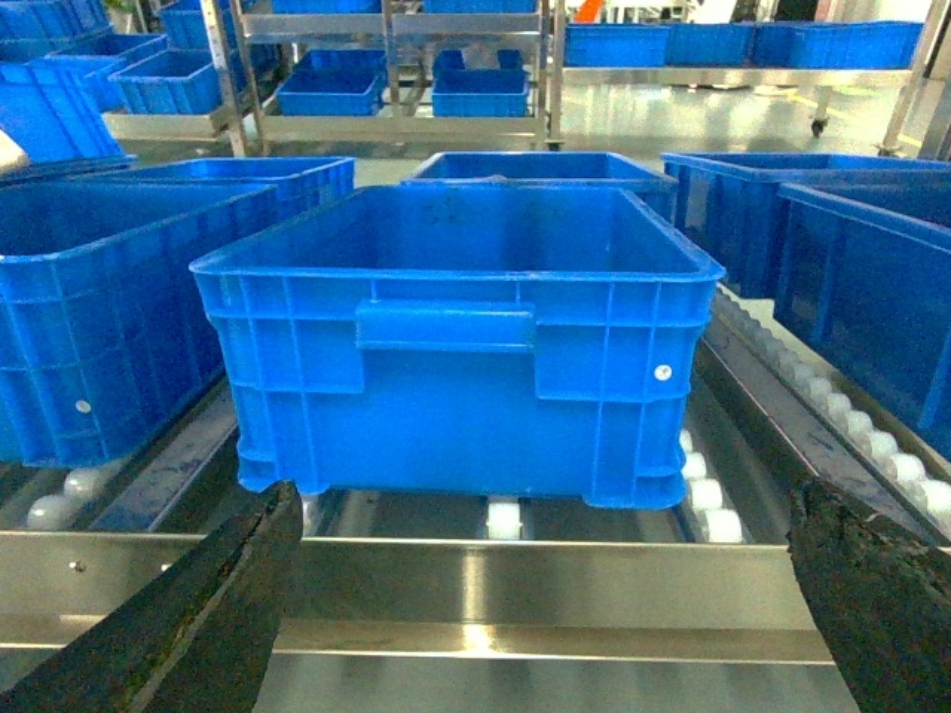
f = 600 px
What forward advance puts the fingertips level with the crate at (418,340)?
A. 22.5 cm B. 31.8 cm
A
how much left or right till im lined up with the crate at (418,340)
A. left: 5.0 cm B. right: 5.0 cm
A
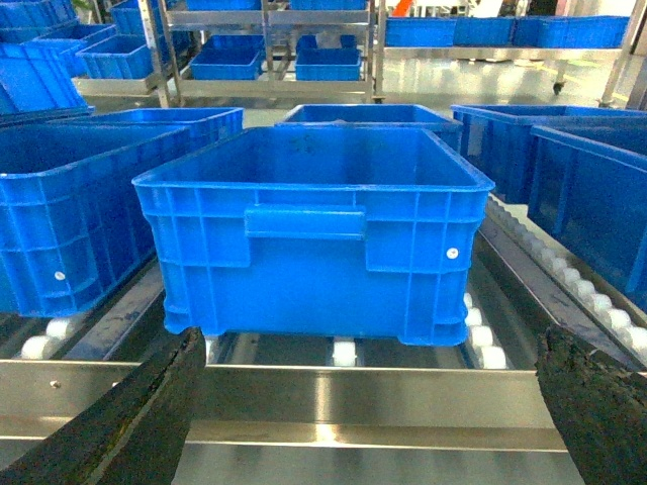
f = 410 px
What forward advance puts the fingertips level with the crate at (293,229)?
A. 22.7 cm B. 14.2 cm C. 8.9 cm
A
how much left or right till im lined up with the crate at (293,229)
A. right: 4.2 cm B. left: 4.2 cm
B
